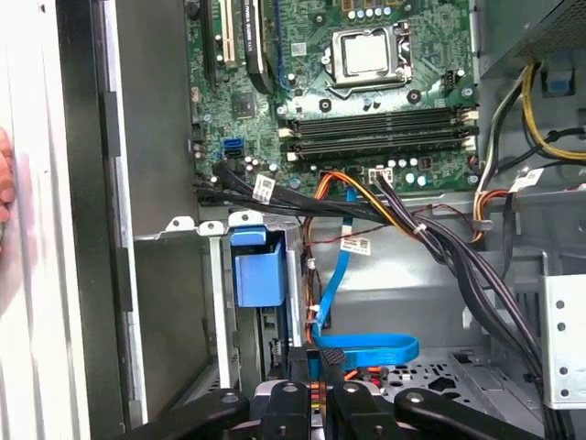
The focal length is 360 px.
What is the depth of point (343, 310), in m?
0.335
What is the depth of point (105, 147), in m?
0.174
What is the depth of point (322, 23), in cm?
31.3
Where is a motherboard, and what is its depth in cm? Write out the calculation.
Position in the image: (309, 87)
Edge pixels: (190, 97), (475, 97)
Size in pixels = 475 - 190 = 285 px
Physical size: about 24.5 cm
Depth = focal length * physical size / size in pixels = 360 * 24.5 / 285 = 30.9 cm
